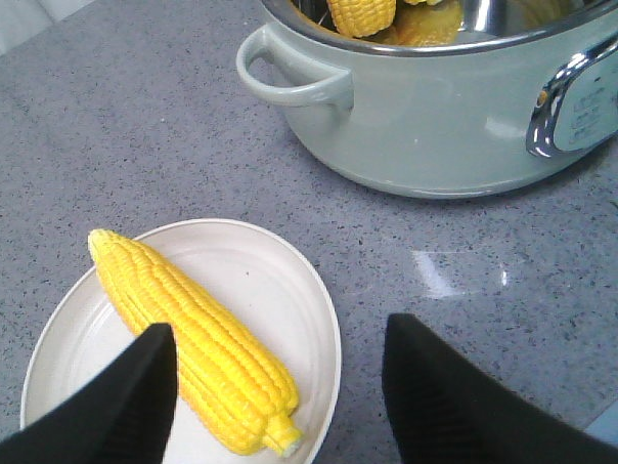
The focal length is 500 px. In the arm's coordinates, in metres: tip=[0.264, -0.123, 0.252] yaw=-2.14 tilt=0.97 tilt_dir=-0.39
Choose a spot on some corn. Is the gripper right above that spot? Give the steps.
Corn: pixel (241, 391)
Going straight down, the gripper lands at: (357, 461)
Error right in the image ≈ -0.052 m
Error up in the image ≈ 0.028 m
Image right, in the arm's axes = (cos(yaw), sin(yaw)) = (cos(-2.14), sin(-2.14)) = (-0.539, -0.842)
Image up, in the arm's axes = (-sin(yaw), cos(yaw)) = (0.842, -0.539)
Move = error right × image right + error up × image up = -0.052 × (-0.539, -0.842) + 0.028 × (0.842, -0.539) = (0.052, 0.029) m
Target = tip + move = (0.264, -0.123) + (0.052, 0.029) = (0.316, -0.094) m
Distance to move = √(0.052² + 0.029²) = 0.060 m
Lined up (within 0.02 m)? 0.060 ≥ 0.02, so no
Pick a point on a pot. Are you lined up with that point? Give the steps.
Pot: pixel (485, 113)
Going straight down, the gripper lands at: (357, 461)
Error right in the image ≈ 0.087 m
Error up in the image ≈ 0.148 m
Image right, in the arm's axes = (cos(yaw), sin(yaw)) = (cos(-2.14), sin(-2.14)) = (-0.539, -0.842)
Image up, in the arm's axes = (-sin(yaw), cos(yaw)) = (0.842, -0.539)
Move = error right × image right + error up × image up = 0.087 × (-0.539, -0.842) + 0.148 × (0.842, -0.539) = (0.078, -0.153) m
Target = tip + move = (0.264, -0.123) + (0.078, -0.153) = (0.342, -0.276) m
Distance to move = √(0.078² + (-0.153)²) = 0.172 m
Lined up (within 0.02 m)? 0.172 ≥ 0.02, so no
